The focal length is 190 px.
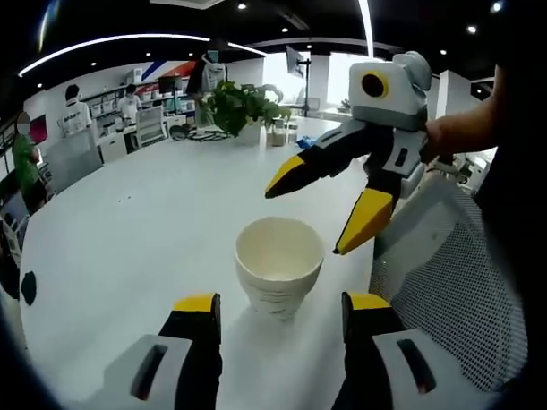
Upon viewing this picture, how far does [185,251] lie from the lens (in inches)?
11.31

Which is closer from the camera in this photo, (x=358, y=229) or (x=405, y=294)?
(x=358, y=229)

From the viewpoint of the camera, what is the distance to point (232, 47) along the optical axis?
438.3 cm

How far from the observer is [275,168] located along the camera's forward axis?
59.1cm

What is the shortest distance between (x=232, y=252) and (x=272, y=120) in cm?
65.9

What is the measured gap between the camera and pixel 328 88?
15.030ft

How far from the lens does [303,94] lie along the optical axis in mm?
1997

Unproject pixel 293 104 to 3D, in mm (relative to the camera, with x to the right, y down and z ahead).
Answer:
(230, -1215, 2049)

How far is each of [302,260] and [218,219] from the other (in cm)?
24.0

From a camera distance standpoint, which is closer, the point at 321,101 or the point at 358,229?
the point at 358,229

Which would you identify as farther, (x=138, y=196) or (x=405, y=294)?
(x=138, y=196)

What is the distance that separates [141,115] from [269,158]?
2753 mm

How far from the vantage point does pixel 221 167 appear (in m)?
0.591

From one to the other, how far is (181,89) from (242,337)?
4803 millimetres

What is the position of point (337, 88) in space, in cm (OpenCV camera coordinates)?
(181.1, -333.9, 443.4)

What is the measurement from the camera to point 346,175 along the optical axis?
1.842 feet

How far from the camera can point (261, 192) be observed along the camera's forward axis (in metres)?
0.459

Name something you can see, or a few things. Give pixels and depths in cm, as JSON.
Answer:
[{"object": "potted plant", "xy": [240, 103], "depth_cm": 66.4}, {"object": "white table", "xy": [140, 215], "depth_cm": 36.3}]
